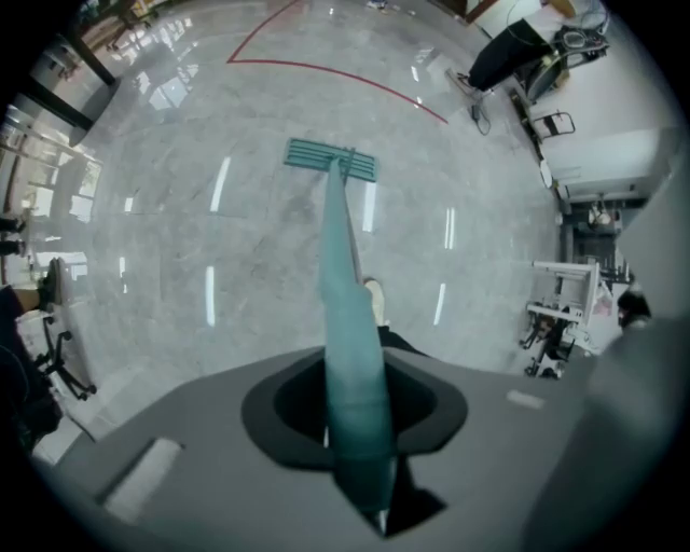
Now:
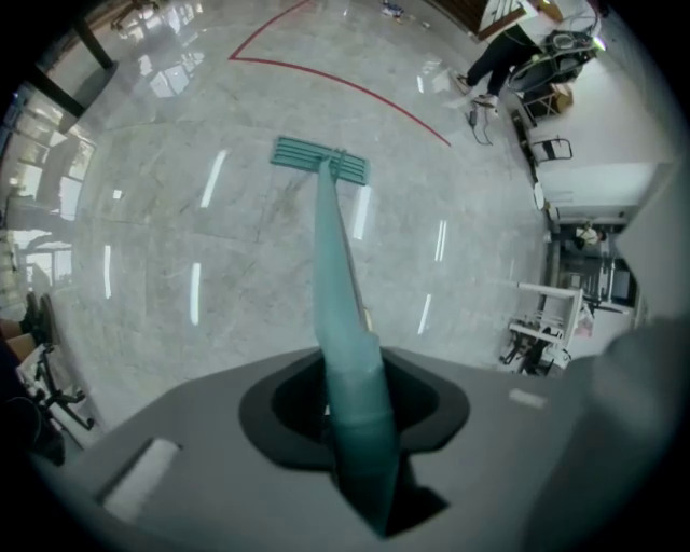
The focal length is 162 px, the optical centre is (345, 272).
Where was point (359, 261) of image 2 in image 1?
[366, 233]
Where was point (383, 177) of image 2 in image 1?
[383, 154]
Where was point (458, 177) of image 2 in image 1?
[459, 152]
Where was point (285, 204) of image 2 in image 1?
[290, 182]
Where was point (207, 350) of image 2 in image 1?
[220, 331]
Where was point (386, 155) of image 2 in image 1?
[384, 134]
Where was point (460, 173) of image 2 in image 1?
[461, 148]
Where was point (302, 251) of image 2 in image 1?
[309, 225]
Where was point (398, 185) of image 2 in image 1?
[398, 161]
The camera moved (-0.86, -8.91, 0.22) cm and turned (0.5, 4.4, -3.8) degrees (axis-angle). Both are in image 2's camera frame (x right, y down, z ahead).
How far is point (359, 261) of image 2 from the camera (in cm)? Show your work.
In image 1: (366, 233)
Lens distortion: small
Corrected for the turn = (366, 233) rotated by (-0.5, -4.4, 3.8) degrees = (356, 236)
Parallax in y = 236 - 261 = -25 px
Pixels from centre = 236 - 272 = -36 px
Depth = (focal length × move down - pixels from centre × move ahead) / parallax = (162 × (-8.91) - (-36) × 0.22) / (-25) = (-1443.42 - (-7.92)) / (-25) = -1435.5 / (-25) = 57.4 cm
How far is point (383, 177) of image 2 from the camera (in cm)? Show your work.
In image 1: (383, 154)
Lens distortion: too large to triangulate
Depth ≈ 56.1 cm
